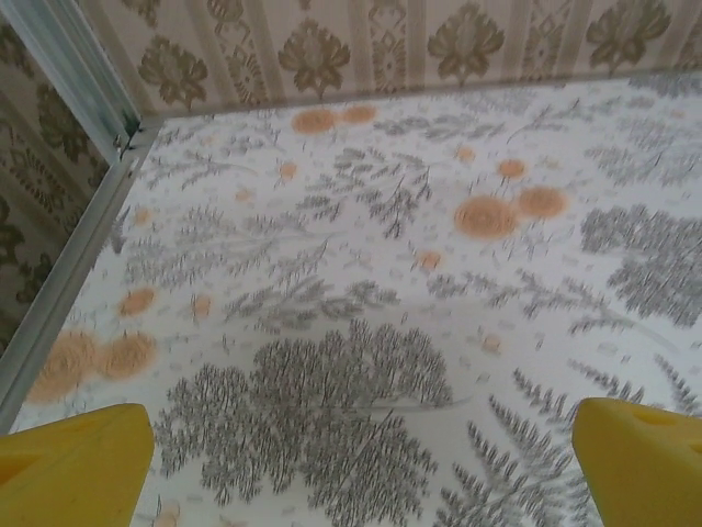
Prompt: distance from camera to the floral-patterned worktop located at column 329, row 275, in m?
Response: About 0.27 metres

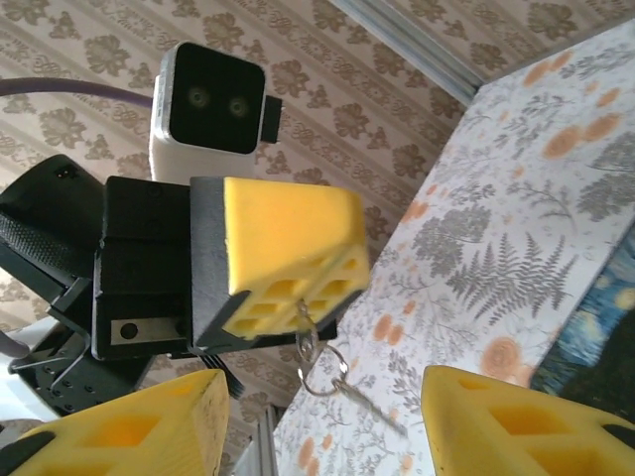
Prompt: distance from camera to the single key located at column 376, row 409, in m?
Response: About 0.44 metres

